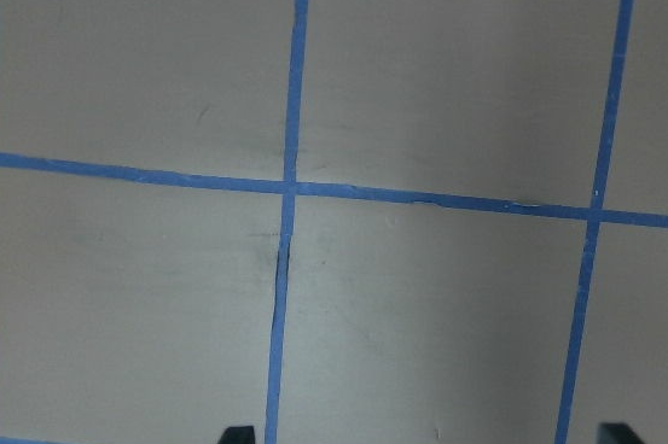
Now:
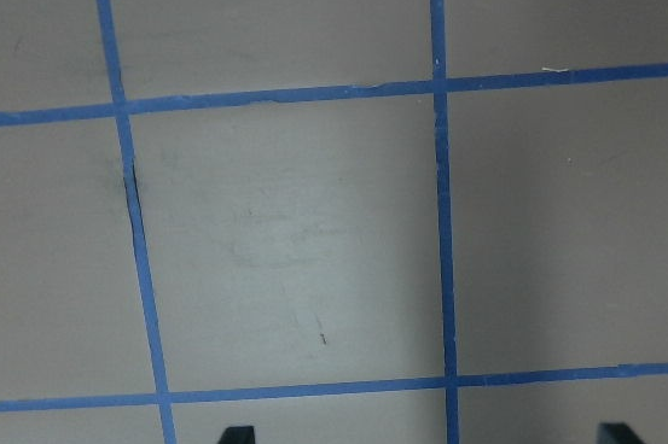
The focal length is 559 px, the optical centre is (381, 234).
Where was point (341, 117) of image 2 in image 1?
[496, 229]
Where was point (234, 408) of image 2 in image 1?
out of view
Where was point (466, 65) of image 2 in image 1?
[623, 200]
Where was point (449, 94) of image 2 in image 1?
[602, 224]
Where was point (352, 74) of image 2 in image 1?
[514, 191]
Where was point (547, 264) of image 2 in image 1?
[664, 396]
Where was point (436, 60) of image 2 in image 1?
[596, 191]
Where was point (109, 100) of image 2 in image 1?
[280, 178]
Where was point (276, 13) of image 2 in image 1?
[454, 125]
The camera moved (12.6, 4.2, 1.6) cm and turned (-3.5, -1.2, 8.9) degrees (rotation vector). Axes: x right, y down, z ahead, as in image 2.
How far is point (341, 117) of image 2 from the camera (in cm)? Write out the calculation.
Match in image 1: (496, 229)
Lens distortion: small
Without the rotation = (496, 229) rotated by (3.5, 1.2, -8.9) degrees = (504, 176)
Disparity in x = 504 − 341 = 163 px
Pixels from centre = 504 − 381 = 123 px
Depth = (focal length × move right − pixels from centre × move ahead) / disparity = (559 × 12.6 − 123 × 1.6) / 163 = (7043.4 − 196.8) / 163 = 6846.6 / 163 = 42.0 cm
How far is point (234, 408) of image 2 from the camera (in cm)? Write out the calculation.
Match in image 1: out of view, so can't triangulate
Depth ≈ 47.1 cm
